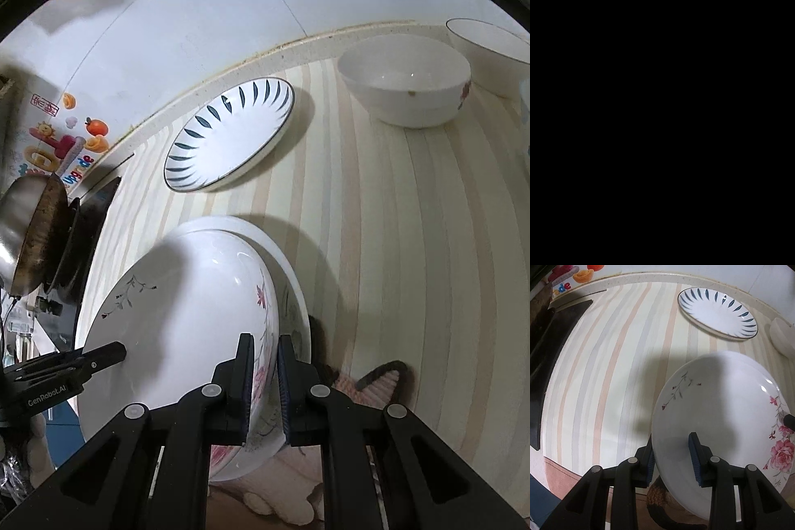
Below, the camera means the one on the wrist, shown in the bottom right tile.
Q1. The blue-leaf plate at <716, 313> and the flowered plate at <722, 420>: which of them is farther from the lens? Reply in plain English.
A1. It's the blue-leaf plate.

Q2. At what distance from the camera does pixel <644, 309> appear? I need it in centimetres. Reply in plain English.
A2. Looks like 22.5 cm.

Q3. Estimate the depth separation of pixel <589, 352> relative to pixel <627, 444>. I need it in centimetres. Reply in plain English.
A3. About 3.8 cm further away.

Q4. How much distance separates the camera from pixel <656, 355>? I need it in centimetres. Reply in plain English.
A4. It's roughly 19.3 cm from the lens.

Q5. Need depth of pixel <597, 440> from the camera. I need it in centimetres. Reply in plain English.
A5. Roughly 16.0 cm.

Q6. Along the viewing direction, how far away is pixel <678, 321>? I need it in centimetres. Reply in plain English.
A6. Roughly 21.4 cm from the viewpoint.

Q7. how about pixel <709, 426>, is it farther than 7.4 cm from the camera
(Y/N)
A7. Y

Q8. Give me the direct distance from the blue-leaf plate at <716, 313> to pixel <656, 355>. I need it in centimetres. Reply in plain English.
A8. Roughly 19.2 cm.

